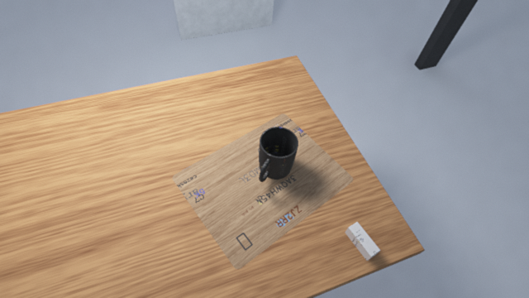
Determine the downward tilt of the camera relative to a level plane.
54°

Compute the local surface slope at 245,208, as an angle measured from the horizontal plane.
0°

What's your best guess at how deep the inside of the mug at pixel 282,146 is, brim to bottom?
0.094 meters

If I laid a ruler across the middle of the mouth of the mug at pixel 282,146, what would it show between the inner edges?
0.081 meters

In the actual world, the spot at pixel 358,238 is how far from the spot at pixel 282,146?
0.275 meters

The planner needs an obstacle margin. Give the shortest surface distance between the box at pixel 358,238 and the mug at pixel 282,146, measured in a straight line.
0.183 meters

